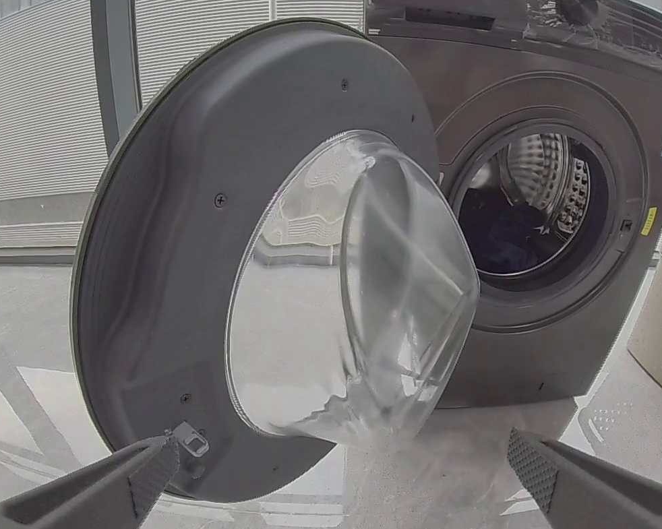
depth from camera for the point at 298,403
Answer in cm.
26.8 cm
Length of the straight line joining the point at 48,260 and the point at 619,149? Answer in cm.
198.5 cm
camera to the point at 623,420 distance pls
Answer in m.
0.662 m
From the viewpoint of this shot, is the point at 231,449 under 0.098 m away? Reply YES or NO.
NO
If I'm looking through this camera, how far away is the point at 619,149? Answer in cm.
45.5 cm
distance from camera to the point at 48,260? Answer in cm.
134.6 cm
